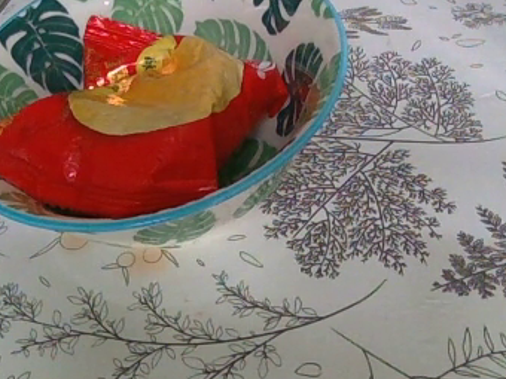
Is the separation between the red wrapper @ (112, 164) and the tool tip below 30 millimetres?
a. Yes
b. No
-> b.
